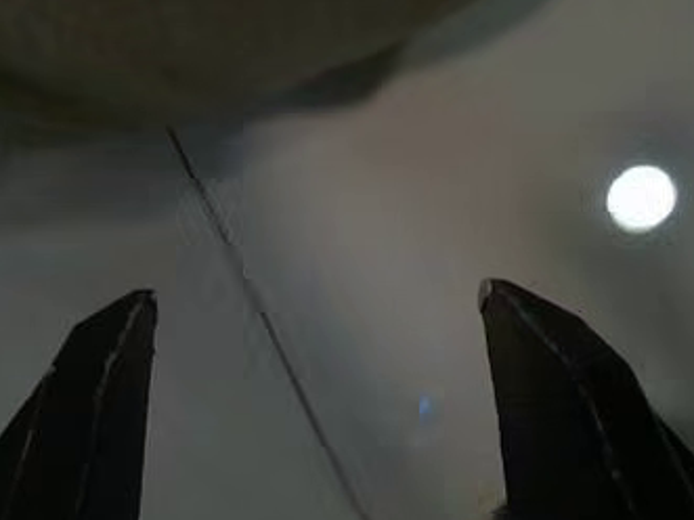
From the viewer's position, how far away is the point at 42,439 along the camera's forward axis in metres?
0.081

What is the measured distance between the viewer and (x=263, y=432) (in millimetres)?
732

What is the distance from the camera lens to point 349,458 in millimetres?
727

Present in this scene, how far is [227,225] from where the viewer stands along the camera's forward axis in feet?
2.434

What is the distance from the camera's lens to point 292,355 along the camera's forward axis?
73.5cm

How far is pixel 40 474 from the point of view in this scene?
0.253ft

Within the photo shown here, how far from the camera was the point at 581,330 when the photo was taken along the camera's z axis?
0.108 metres

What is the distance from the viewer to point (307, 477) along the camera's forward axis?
727 millimetres

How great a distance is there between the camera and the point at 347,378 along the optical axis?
28.80 inches
